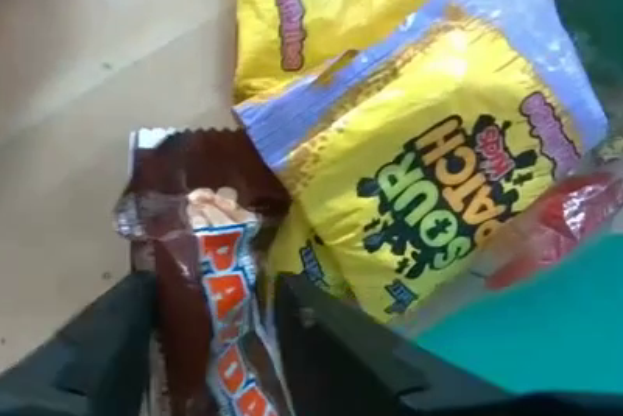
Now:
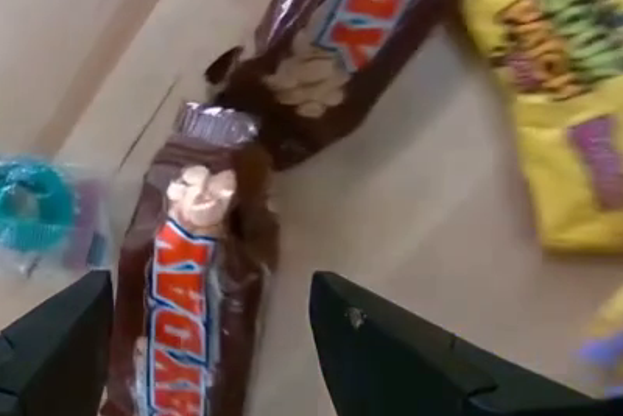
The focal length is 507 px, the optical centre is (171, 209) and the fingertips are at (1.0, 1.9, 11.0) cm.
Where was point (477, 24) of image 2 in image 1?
out of view
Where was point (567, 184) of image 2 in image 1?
[262, 25]
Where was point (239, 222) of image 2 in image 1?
out of view
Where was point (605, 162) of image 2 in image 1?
[291, 9]
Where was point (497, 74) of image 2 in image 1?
out of view
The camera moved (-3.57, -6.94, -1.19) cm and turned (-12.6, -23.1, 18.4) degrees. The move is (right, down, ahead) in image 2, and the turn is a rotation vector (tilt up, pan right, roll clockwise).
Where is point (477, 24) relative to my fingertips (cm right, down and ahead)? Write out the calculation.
In image 1: out of view, so can't triangulate
Depth ≈ 9.8 cm
Right of the camera = (x - centre x) · depth / focal length = (477 - 171) · 9.8 / 507 = 5.9 cm
Down from the camera = (y - centre y) · depth / focal length = (24 - 209) · 9.8 / 507 = -3.6 cm
From the fingertips = (right, down, depth) - fingertips = (5.9, -3.6, 9.8) - (1.0, 1.9, 11.0) = (4.9, -5.5, -1.2) cm
If I closed now, would that point be between the fingertips? no
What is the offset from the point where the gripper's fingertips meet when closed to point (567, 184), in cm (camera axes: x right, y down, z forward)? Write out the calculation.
In image 1: (262, 25)
Lens distortion: small
With the camera's turn undone = (262, 25) rotated by (12.6, 23.1, -18.4) degrees = (420, -222)
Parallax in y = -222 - 184 = -406 px
Pixels from centre = -222 - 209 = -431 px
Depth = (focal length · move down - pixels from centre · move ahead) / parallax = (507 · (-6.94) - (-431) · (-1.19)) / (-406) = (-3518.58 - 512.89) / (-406) = -4031.47 / (-406) = 9.9 cm
Right of the camera = (x - centre x) · depth / focal length = (567 - 171) · 9.9 / 507 = 7.7 cm
Down from the camera = (y - centre y) · depth / focal length = (184 - 209) · 9.9 / 507 = -0.5 cm
From the fingertips = (right, down, depth) - fingertips = (7.7, -0.5, 9.9) - (1.0, 1.9, 11.0) = (6.7, -2.4, -1.1) cm
If I closed now, would that point be between the fingertips? no
